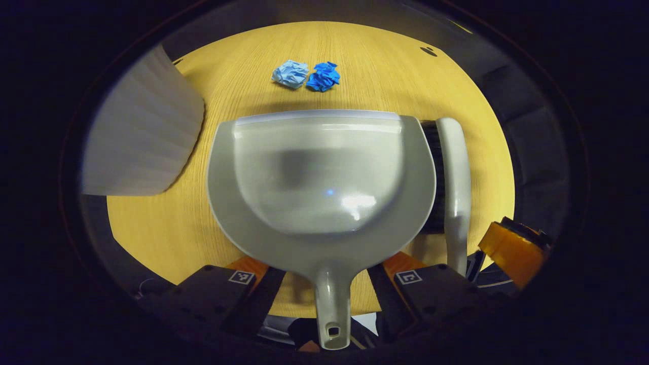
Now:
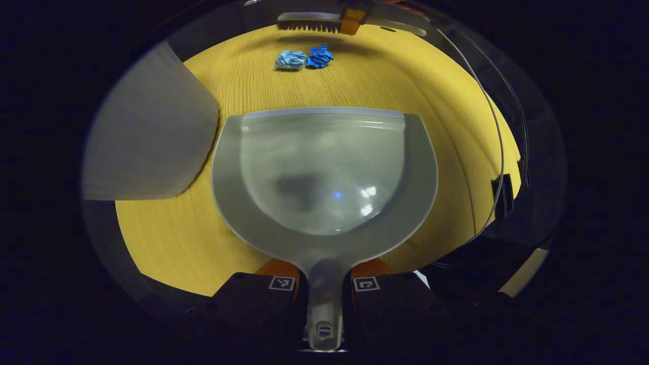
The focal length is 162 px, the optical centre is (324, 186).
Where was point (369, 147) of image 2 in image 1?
[321, 210]
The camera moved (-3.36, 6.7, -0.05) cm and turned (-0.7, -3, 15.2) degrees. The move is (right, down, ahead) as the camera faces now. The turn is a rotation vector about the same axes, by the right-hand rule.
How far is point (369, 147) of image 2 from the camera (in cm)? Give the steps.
Match in image 1: (321, 210)
Lens distortion: too large to triangulate
Estimated depth ≈ 15.3 cm
